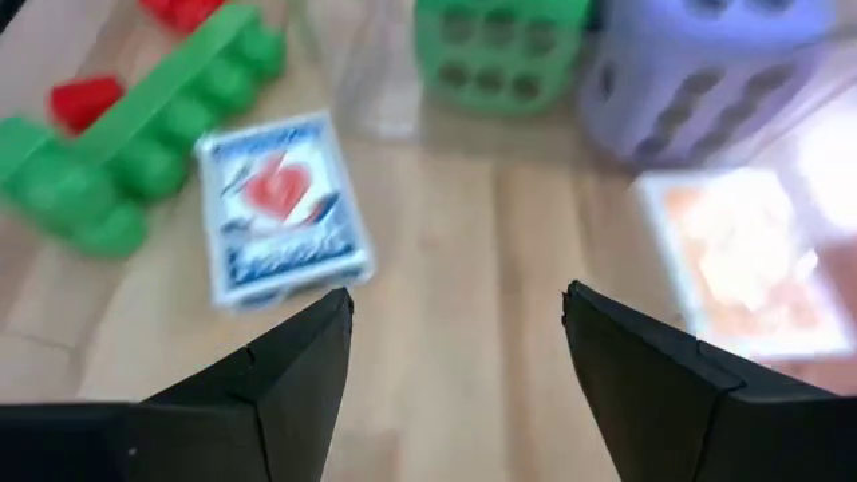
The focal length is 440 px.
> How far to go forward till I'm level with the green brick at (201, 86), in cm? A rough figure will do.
15 centimeters.
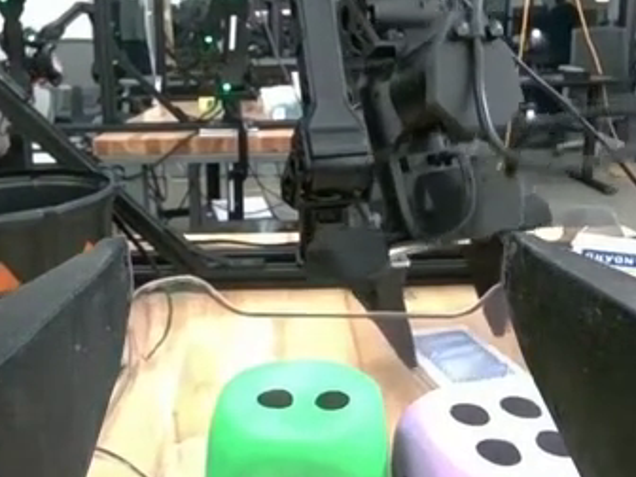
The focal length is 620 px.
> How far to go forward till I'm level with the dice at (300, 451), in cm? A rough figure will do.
11 centimeters.
